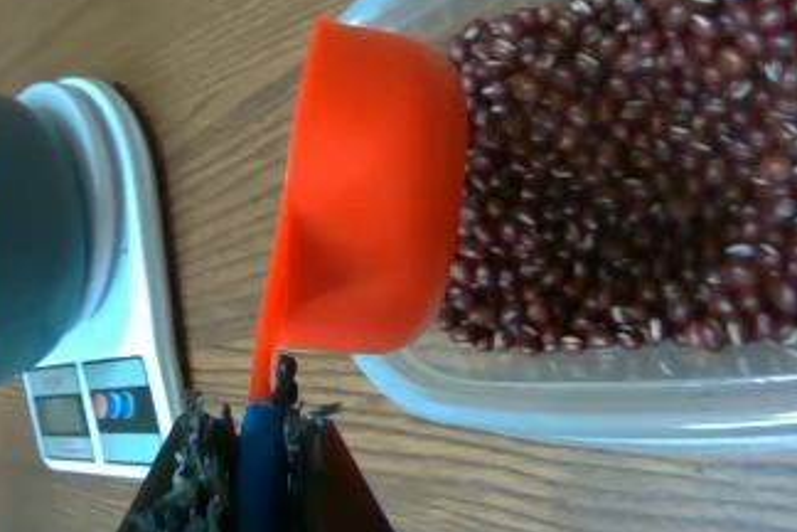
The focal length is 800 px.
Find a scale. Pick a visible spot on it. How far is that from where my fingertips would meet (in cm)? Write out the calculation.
Where the fingertips would meet: at (280, 460), depth: about 9.5 cm
Scale: at (104, 382), depth: about 42.3 cm
Ahead = object depth - fingertip depth = 42.3 - 9.5 = 32.8 cm
Right of the fingertips: about -9.4 cm
Down from the fingertips: about 8.0 cm
Total distance = sqrt(ahead^2 + right^2 + down^2) = sqrt(32.8^2 + (-9.4)^2 + 8.0^2) = 35.0 cm
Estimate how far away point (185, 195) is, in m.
0.41
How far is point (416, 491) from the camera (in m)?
0.29
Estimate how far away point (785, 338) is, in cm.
16.7
